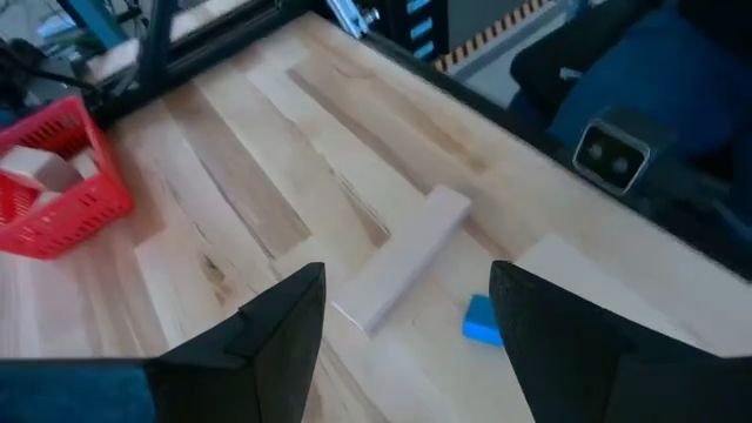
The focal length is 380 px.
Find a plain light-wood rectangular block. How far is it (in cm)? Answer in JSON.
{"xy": [371, 293], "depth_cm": 25.7}
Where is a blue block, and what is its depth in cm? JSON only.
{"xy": [478, 323], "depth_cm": 23.1}
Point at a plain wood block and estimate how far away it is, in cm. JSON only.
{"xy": [32, 166], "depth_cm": 37.3}
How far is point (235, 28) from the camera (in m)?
0.510
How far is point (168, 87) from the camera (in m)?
0.478
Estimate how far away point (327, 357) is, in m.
0.252
